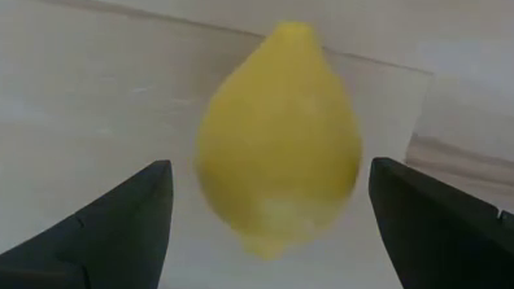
[request] Vertical misalignment, gripper frame, to the yellow toy lemon at (279, 140): how much and which way?
[reply] 1.4 cm up
